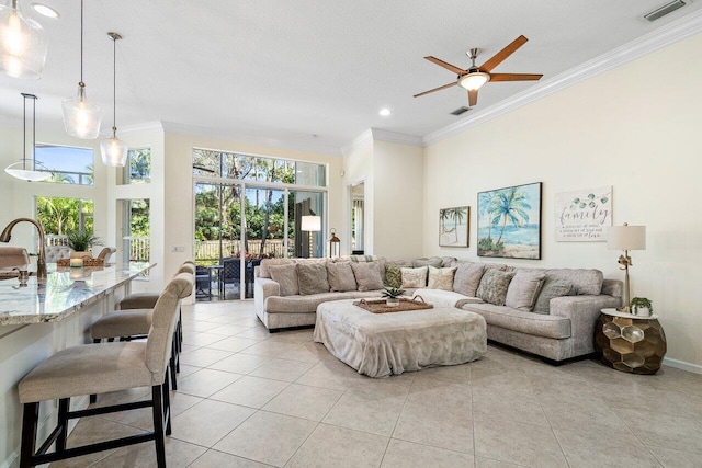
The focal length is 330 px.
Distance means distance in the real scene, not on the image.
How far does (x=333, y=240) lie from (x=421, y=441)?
14.4 ft

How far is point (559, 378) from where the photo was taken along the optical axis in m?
2.88

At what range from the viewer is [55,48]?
347 cm

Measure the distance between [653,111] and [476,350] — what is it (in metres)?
2.94

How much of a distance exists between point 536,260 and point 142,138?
6.73 m

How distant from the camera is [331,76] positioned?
4.05 metres

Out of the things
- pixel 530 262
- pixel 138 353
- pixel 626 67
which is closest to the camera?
pixel 138 353

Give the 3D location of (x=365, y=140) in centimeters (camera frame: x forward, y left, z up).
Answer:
(631, -28, 178)

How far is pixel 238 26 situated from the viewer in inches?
122

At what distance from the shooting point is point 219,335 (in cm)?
411

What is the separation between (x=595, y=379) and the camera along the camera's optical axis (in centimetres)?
286

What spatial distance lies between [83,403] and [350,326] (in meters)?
2.06

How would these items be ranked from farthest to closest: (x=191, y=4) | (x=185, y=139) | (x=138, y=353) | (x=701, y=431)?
(x=185, y=139), (x=191, y=4), (x=701, y=431), (x=138, y=353)

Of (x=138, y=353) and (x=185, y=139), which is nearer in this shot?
(x=138, y=353)

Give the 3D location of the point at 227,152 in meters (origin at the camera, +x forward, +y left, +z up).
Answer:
(6.36, 2.38, 1.57)

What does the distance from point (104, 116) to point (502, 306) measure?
6665mm

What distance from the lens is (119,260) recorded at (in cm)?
594

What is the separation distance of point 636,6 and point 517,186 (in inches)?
87.3

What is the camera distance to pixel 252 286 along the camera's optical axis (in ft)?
21.8

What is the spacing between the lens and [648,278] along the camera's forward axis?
3271mm

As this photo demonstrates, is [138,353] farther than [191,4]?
No

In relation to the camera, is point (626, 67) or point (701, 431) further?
point (626, 67)

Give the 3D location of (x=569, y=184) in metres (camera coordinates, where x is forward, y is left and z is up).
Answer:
(3.99, -2.65, 0.60)
